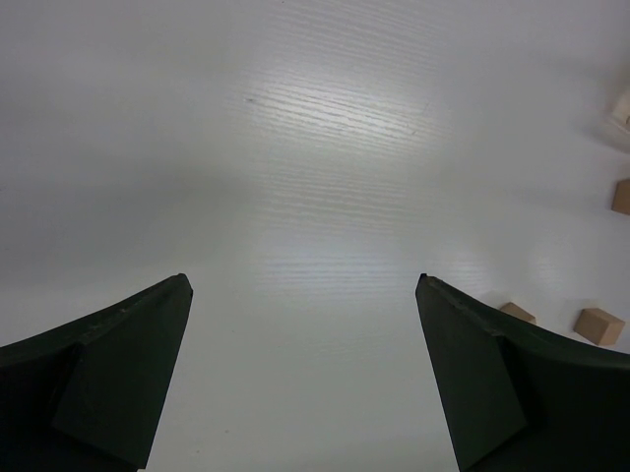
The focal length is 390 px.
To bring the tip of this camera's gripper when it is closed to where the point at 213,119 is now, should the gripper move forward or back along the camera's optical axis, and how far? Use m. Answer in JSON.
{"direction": "forward", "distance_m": 0.074}

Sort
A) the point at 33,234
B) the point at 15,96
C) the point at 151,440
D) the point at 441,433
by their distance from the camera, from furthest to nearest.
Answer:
the point at 441,433
the point at 33,234
the point at 15,96
the point at 151,440

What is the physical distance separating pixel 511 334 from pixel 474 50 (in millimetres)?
245

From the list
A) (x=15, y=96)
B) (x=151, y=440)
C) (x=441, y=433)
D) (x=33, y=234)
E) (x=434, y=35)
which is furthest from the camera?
(x=441, y=433)

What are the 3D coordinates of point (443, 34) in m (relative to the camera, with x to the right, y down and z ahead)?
(0.083, -0.134, 0.254)

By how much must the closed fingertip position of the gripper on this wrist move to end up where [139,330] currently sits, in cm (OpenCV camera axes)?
(-4.4, 0.8, -4.0)

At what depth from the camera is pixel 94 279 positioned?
0.231 meters

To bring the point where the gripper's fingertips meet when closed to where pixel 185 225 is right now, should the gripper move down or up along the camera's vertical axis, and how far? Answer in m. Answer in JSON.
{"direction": "up", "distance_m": 0.025}

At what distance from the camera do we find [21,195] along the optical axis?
203mm

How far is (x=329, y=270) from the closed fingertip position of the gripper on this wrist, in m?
0.141

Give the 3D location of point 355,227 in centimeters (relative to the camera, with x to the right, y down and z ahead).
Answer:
(2.7, -0.7, 28.4)

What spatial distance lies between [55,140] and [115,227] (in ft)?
0.181

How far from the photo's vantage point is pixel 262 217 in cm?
25.5

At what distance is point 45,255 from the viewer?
0.217m

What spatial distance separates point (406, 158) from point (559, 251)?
21.2 cm

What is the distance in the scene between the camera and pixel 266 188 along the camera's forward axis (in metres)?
0.249

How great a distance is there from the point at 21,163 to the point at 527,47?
13.15 inches

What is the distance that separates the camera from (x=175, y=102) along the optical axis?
213 millimetres

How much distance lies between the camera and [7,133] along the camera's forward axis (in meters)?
0.192

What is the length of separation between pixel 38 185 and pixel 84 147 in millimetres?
31

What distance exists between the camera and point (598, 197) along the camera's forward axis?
1.207 feet

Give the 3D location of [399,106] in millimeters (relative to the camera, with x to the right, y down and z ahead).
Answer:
(55, -88, 262)

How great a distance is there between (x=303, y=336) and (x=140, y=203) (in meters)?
0.156

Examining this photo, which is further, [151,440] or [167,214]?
[167,214]

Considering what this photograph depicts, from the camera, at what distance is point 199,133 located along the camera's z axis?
223mm

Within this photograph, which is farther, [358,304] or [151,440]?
[358,304]
